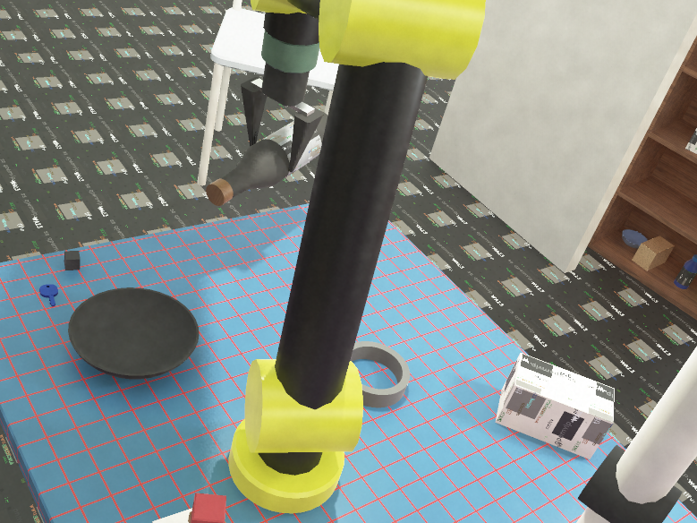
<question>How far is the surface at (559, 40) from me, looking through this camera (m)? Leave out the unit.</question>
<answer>2.55</answer>
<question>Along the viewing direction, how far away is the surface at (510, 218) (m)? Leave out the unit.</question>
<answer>2.87</answer>
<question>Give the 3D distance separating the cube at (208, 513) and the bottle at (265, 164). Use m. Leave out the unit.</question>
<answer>0.50</answer>
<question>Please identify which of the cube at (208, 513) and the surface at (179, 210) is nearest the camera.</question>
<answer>cube at (208, 513)</answer>
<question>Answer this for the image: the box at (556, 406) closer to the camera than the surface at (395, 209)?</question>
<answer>yes</answer>
